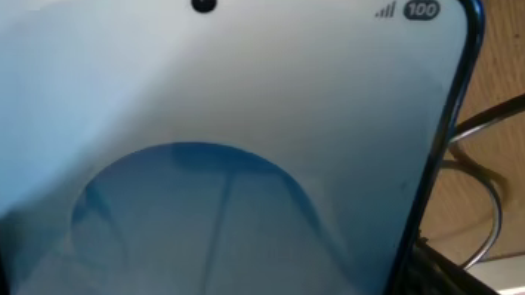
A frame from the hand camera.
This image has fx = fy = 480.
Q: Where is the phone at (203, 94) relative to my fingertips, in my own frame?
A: right 0.1 cm, up 4.1 cm and back 0.8 cm
